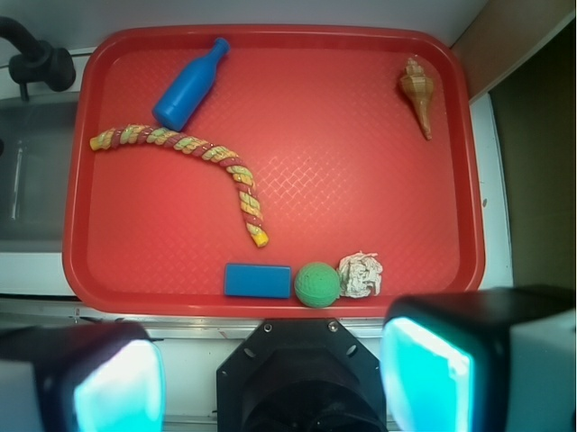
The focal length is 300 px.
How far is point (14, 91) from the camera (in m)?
0.345
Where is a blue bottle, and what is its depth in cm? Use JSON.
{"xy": [188, 85], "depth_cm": 31.3}
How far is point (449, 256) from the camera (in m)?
0.325
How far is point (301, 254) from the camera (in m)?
0.320
